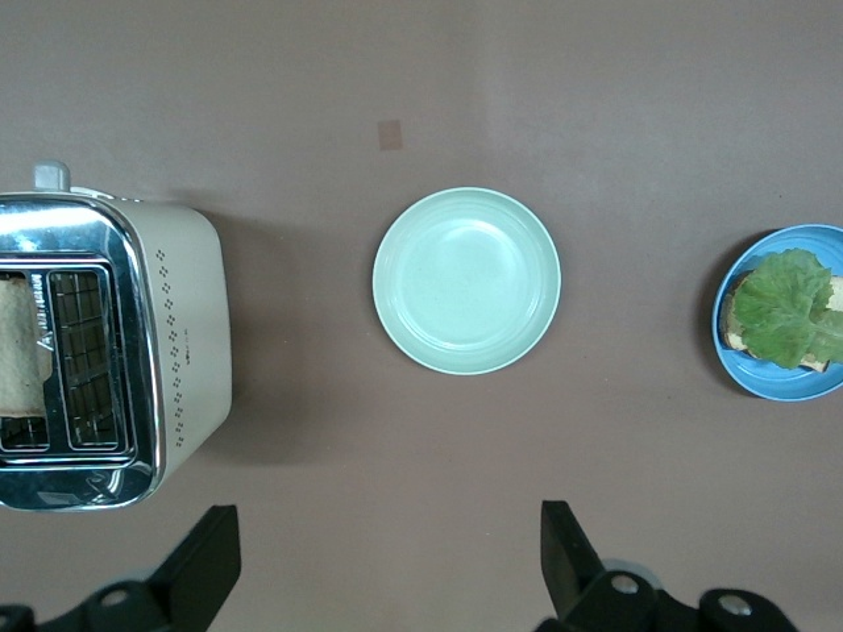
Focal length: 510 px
**Question:** Would the robot find the plate at (466, 279) too wide for its fingers, which open to 40 cm?
**Answer:** No.

**Question:** To put the toaster where the plate at (466, 279) is, should it go right or left in the photo?
**Answer:** Right.

**Question:** As the camera sees it, how much left or right, up or down, and forward or back does the tan bread slice at (730, 328) need to travel to get to the toaster at (115, 336)?
**Answer:** 57.0 cm to the left, 0.4 cm down and 17.9 cm back.

**Question:** Does moving the toaster to where the plate at (466, 279) is mean moving it farther from the camera or closer to the camera?
**Answer:** Farther.

